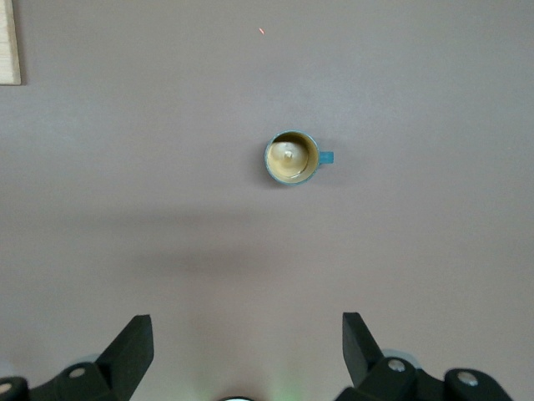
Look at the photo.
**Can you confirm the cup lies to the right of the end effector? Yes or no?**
yes

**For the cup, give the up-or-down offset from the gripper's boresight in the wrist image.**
up: 9.1 centimeters

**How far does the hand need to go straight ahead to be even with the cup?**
42.1 centimeters

